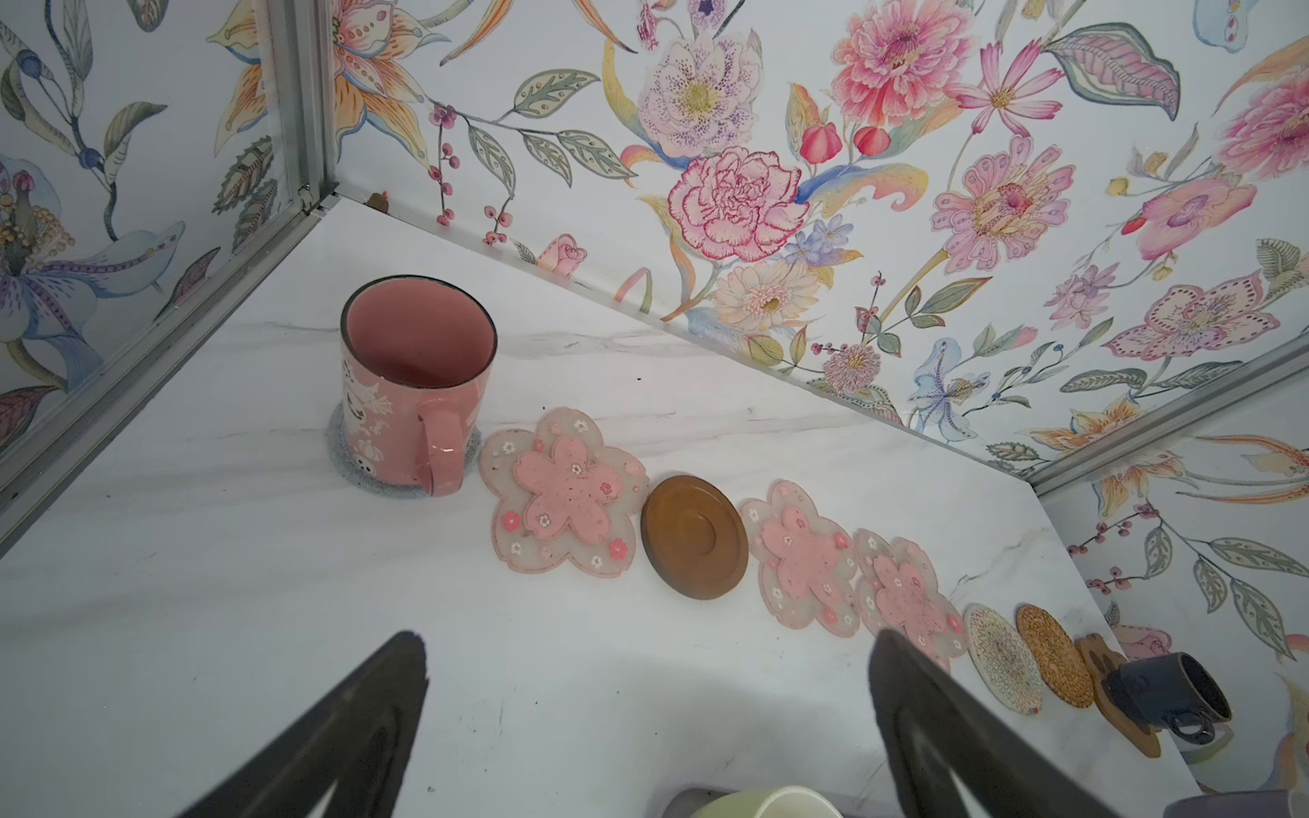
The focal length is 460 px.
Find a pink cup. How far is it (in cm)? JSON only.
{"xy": [420, 339], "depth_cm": 32.4}
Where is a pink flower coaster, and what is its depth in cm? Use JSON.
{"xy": [570, 487], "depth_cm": 40.6}
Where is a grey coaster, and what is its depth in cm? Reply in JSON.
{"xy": [338, 452], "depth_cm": 33.9}
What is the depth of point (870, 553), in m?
0.523
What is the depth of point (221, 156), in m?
0.397
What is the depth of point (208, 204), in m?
0.400
